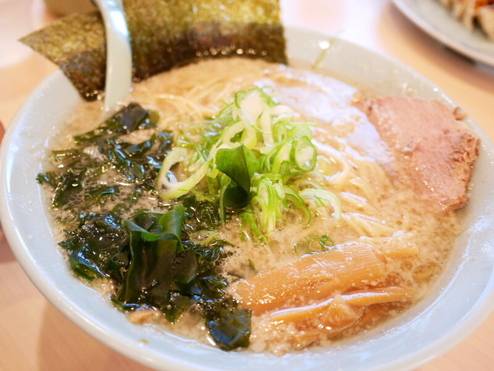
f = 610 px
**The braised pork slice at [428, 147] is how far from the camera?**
11.8 inches from the camera.

